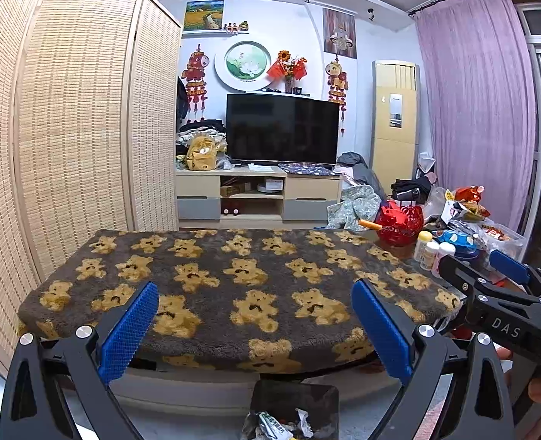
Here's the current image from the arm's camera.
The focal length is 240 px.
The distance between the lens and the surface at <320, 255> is 0.73 meters.
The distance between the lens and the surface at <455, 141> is 1.61 meters.
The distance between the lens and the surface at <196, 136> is 1.83 meters.
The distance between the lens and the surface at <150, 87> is 0.89 meters.
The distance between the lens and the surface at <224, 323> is 0.43 meters.
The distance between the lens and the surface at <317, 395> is 0.45 meters.
